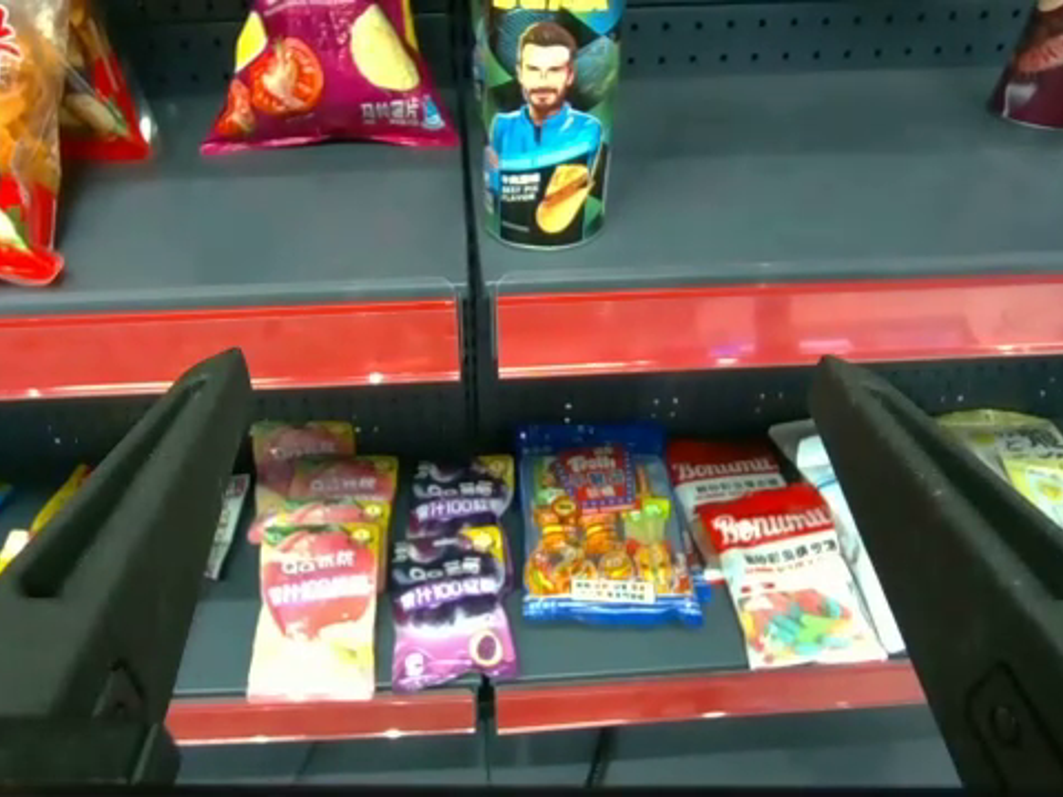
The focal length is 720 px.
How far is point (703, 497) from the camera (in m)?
0.737
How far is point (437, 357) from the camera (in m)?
0.350
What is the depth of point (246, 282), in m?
0.347
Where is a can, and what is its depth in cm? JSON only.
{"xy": [552, 36], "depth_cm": 30.8}
